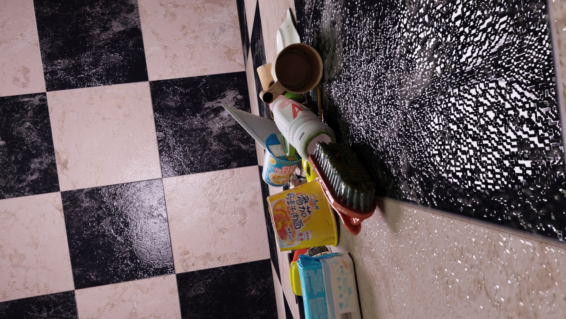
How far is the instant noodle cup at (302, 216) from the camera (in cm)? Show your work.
Edge pixels: (302, 184), (316, 246)
Actual size parallel to the image plane: about 12.3 cm
Size in pixels = sqrt((316 - 302)^2 + (246 - 184)^2) = 64 px
Focal length: about 410 px
Depth = focal length * actual size / size in pixels = 410 * 12.3 / 64 = 78.8 cm
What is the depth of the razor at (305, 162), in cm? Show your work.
Edge pixels: (308, 107), (309, 175)
Actual size parallel to the image plane: about 13.3 cm
Size in pixels = sqrt((309 - 308)^2 + (175 - 107)^2) = 68 px
Depth = focal length * actual size / size in pixels = 410 * 13.3 / 68 = 80.2 cm
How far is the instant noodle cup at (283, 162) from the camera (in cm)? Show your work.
Edge pixels: (279, 133), (279, 187)
Actual size parallel to the image plane: about 12.9 cm
Size in pixels = 187 - 133 = 54 px
Depth = focal length * actual size / size in pixels = 410 * 12.9 / 54 = 97.9 cm
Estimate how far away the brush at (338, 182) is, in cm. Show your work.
Edge pixels: (318, 142), (368, 217)
Actual size parallel to the image plane: about 12.2 cm
Size in pixels = sqrt((368 - 318)^2 + (217 - 142)^2) = 90 px
Depth = focal length * actual size / size in pixels = 410 * 12.2 / 90 = 55.6 cm
